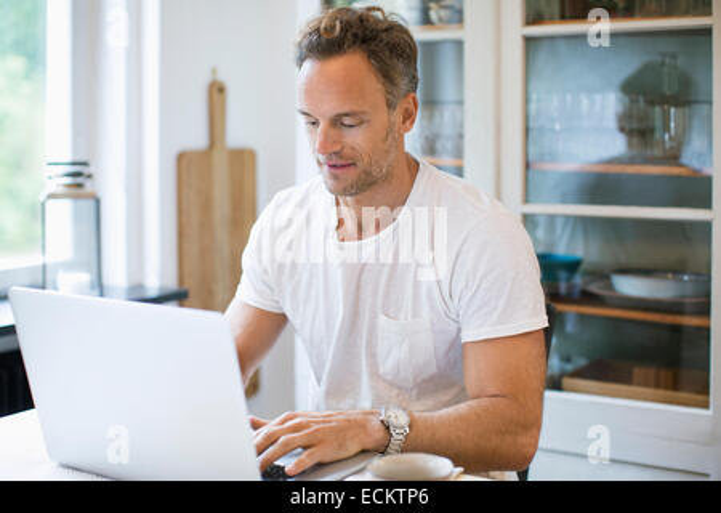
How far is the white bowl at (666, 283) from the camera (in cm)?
233.0
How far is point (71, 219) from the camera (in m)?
2.51
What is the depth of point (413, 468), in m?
1.10
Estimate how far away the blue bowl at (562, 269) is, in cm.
247.3
